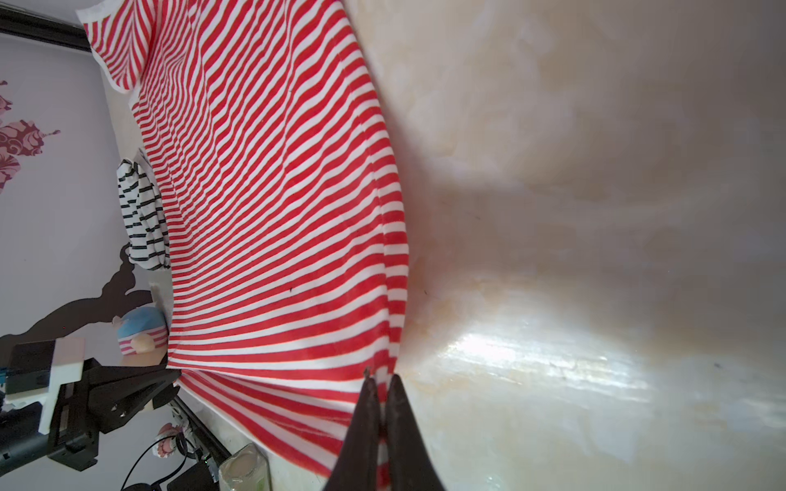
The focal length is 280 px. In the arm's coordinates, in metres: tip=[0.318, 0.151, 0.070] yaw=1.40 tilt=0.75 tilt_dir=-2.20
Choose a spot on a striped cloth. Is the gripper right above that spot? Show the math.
Striped cloth: pixel (255, 106)
Where the gripper would land: (455, 325)
Gap right in the picture: about -0.152 m
Gap up in the picture: about 0.120 m
Picture right, in the arm's axes = (cos(yaw), sin(yaw)) = (cos(1.40), sin(1.40)) = (0.170, 0.985)
Picture up, in the arm's axes = (-sin(yaw), cos(yaw)) = (-0.985, 0.170)
Move = gap right * picture right + gap up * picture up = -0.152 * (0.170, 0.985) + 0.120 * (-0.985, 0.170) = (-0.144, -0.129) m
Goal = tip + move = (0.318, 0.151) + (-0.144, -0.129) = (0.174, 0.022) m
Distance to move = sqrt((-0.144)^2 + (-0.129)^2) = 0.193 m
Lined up (within 0.02 m)? 0.193 >= 0.02, so no
